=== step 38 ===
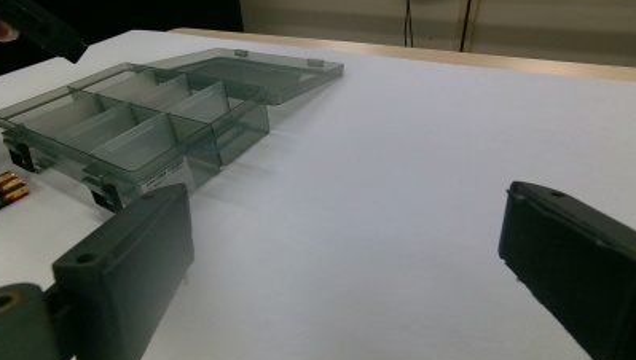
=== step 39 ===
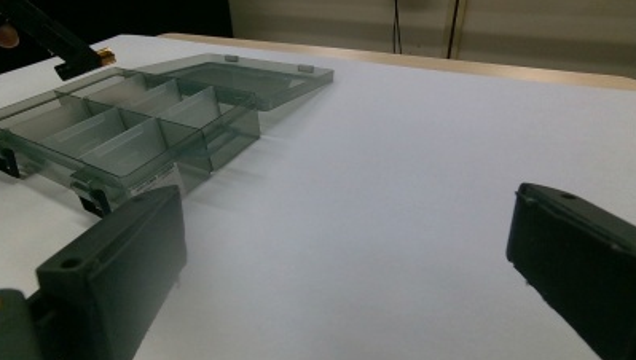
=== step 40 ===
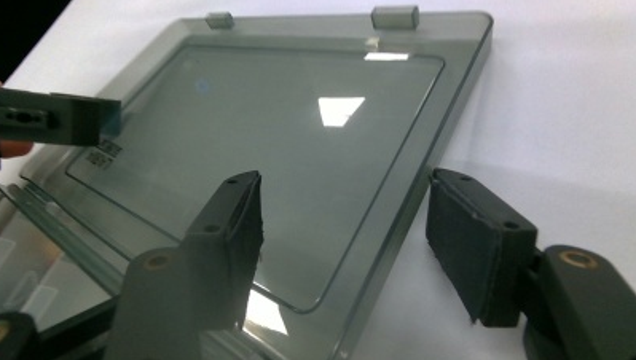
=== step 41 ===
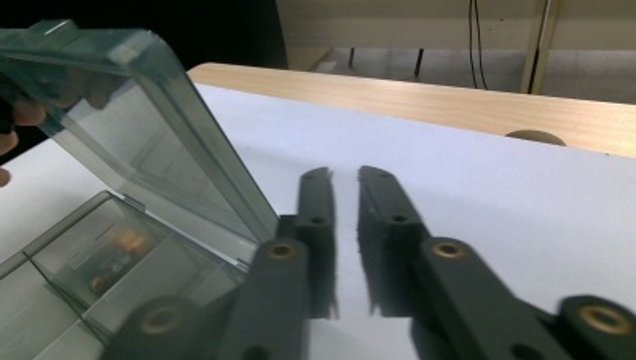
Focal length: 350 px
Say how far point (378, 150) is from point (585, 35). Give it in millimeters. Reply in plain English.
About 1271mm.

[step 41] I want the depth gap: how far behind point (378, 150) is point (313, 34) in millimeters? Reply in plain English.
That's about 1280mm.

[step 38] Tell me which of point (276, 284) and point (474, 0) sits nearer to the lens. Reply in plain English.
Point (276, 284) is closer.

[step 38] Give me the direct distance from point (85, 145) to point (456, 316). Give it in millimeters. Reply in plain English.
Close to 274mm.

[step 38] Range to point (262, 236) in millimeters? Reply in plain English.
Around 209mm.

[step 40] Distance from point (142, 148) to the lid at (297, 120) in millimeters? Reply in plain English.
I'd say 97mm.

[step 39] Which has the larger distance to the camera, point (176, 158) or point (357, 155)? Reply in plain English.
It's point (357, 155).

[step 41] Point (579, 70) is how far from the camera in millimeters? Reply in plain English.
About 1276mm.

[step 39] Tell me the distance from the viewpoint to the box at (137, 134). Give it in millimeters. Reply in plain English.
Around 248mm.

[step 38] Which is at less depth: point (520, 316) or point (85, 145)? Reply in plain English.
Point (520, 316) is nearer.

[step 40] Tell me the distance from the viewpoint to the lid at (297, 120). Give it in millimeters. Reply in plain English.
Depth: 145mm.

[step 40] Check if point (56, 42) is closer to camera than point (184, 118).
No

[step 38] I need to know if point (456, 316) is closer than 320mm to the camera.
Yes

